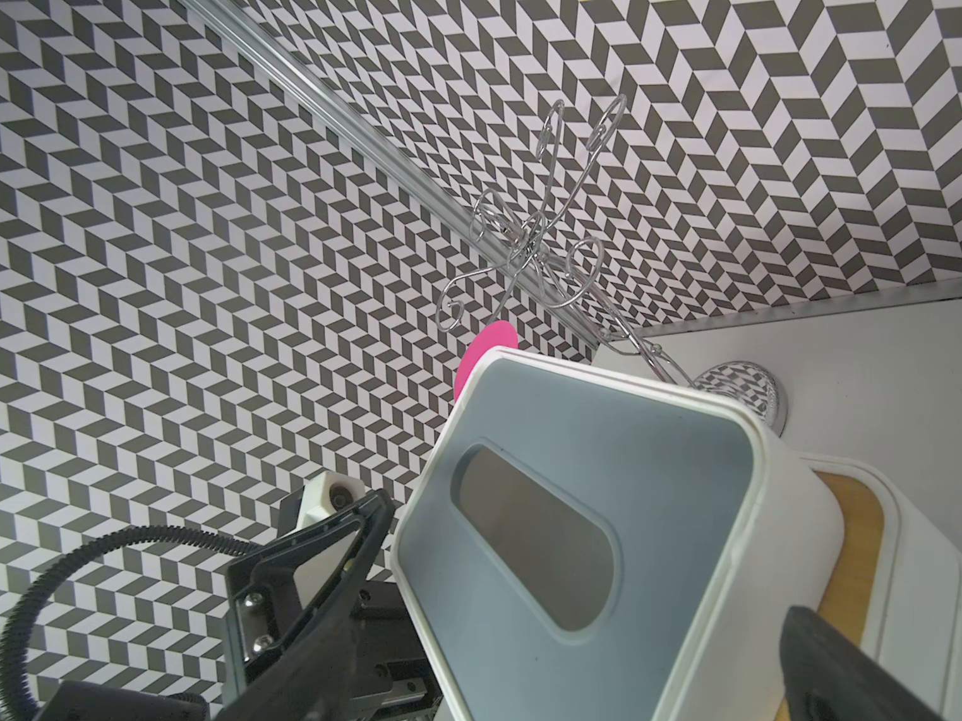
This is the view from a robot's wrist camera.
fingertips—the grey lid distance? Answer in cm. -> 5.4 centimetres
